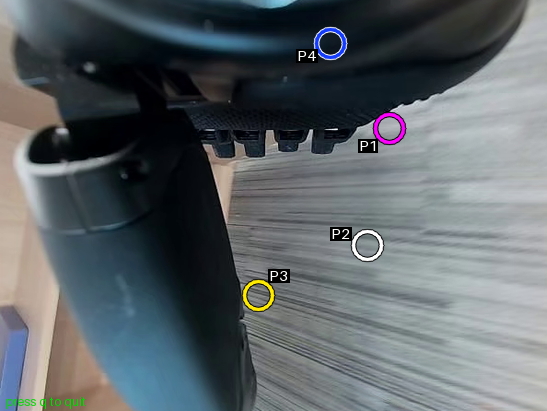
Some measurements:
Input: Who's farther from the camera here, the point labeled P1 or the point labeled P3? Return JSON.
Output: {"estimate": "point labeled P3"}
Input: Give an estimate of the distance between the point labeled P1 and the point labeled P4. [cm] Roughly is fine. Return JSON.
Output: {"estimate_cm": 66}
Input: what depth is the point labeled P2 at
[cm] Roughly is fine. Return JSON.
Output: {"estimate_cm": 63}
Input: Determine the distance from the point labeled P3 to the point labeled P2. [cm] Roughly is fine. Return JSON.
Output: {"estimate_cm": 37}
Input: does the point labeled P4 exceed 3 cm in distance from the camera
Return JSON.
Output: {"estimate": true}
